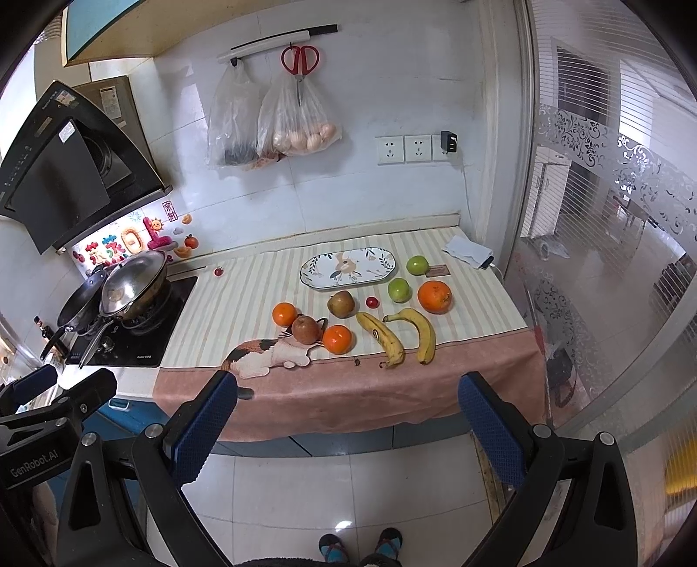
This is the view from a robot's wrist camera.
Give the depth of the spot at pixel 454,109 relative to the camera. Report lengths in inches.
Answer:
It's about 24.5 in away.
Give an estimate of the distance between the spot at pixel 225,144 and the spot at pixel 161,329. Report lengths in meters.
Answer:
approx 0.588 m
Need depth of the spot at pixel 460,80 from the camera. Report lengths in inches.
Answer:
21.6 in from the camera.
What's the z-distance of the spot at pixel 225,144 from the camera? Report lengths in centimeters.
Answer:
Roughly 55.1 cm.
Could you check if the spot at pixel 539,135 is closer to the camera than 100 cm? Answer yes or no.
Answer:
Yes
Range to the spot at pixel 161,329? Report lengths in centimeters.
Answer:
That's 71.6 cm.
